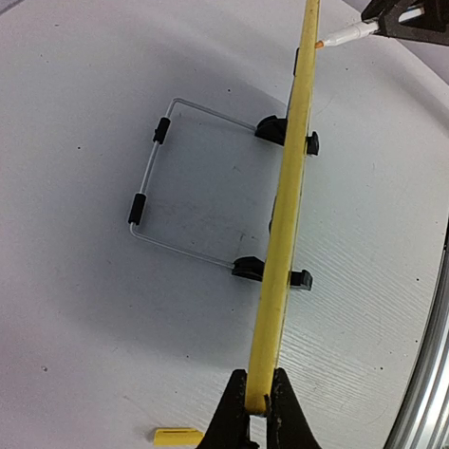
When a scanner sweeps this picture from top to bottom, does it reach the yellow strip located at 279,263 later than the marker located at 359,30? yes
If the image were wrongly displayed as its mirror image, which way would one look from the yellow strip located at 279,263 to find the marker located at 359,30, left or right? left
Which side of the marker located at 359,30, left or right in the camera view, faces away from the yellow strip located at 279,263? right
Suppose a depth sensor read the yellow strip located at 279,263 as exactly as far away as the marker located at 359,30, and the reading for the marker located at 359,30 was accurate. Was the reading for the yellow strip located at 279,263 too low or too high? too high
